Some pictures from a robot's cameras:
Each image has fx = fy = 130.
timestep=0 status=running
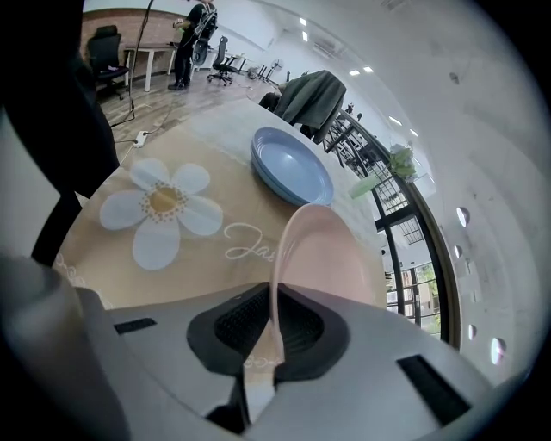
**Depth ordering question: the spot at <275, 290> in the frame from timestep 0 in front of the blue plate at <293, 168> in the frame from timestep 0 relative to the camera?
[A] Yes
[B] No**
[A] Yes

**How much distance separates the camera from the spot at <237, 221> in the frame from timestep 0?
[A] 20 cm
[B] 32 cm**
[A] 20 cm

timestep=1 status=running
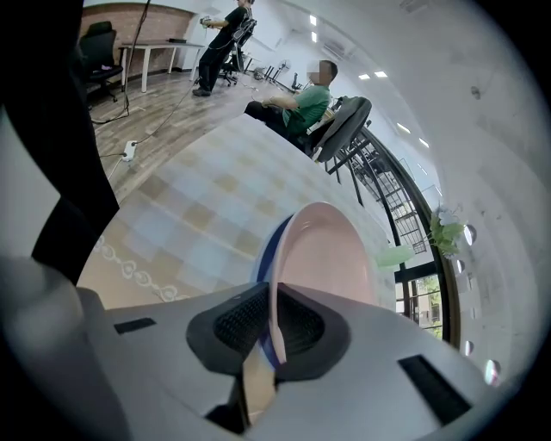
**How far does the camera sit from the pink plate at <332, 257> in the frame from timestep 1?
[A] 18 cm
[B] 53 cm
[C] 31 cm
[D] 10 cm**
[A] 18 cm

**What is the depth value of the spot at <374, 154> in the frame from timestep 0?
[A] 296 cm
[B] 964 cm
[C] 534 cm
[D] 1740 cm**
[A] 296 cm

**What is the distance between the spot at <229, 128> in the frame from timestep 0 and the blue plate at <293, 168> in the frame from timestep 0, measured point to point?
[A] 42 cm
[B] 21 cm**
[B] 21 cm

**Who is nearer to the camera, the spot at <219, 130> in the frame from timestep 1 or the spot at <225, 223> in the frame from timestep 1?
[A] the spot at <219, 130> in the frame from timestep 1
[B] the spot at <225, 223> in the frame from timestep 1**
[B] the spot at <225, 223> in the frame from timestep 1

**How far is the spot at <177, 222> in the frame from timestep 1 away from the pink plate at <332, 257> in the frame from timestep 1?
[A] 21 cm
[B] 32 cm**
[A] 21 cm

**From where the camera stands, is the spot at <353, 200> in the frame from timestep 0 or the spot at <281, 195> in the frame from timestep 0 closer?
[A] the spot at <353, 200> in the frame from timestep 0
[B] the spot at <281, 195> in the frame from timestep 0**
[B] the spot at <281, 195> in the frame from timestep 0

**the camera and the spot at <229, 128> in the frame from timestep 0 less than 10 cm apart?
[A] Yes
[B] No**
[B] No

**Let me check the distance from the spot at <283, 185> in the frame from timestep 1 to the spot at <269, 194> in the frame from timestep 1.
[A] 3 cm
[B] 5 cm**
[B] 5 cm

